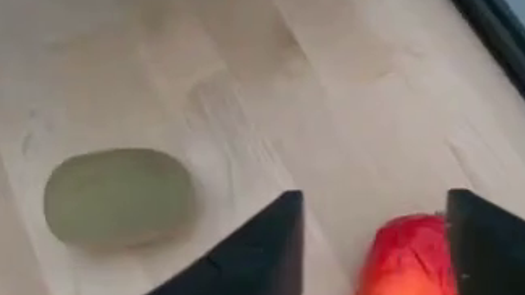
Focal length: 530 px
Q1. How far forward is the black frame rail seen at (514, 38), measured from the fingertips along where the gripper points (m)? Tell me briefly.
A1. Still 0.240m.

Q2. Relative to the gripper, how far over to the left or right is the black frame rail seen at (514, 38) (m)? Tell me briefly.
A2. 0.113m to the right, approximately.

